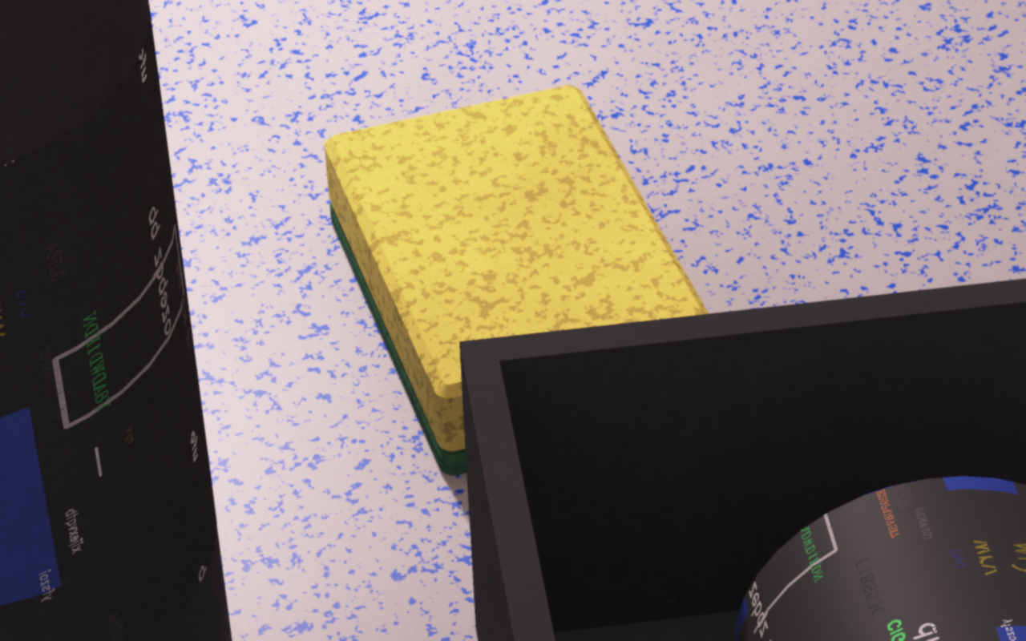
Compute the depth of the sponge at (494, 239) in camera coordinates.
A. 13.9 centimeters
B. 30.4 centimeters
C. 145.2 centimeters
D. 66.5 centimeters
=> D. 66.5 centimeters
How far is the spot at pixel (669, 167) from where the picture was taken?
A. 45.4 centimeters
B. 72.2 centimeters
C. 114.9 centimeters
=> B. 72.2 centimeters
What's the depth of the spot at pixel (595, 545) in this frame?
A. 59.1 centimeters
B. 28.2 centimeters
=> A. 59.1 centimeters
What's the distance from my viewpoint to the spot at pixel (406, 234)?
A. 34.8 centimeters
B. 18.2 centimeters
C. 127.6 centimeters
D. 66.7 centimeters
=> D. 66.7 centimeters
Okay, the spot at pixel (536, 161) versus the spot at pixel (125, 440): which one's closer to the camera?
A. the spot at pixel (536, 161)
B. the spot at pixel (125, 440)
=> B. the spot at pixel (125, 440)
